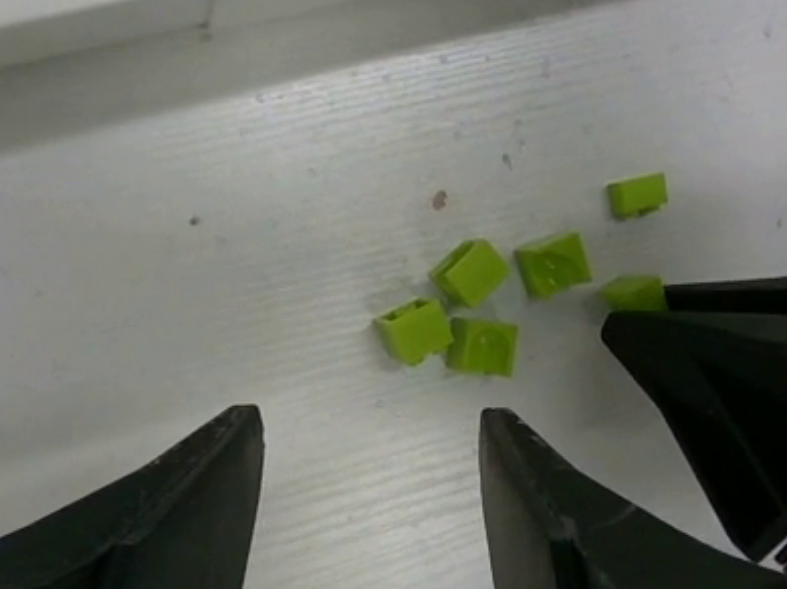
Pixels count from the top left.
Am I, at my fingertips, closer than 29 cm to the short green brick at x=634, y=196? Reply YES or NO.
YES

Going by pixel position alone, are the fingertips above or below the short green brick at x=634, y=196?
In the photo, the fingertips are below the short green brick at x=634, y=196.

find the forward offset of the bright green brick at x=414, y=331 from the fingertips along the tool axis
Still 5.8 cm.

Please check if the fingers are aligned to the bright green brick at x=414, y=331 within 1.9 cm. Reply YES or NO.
NO

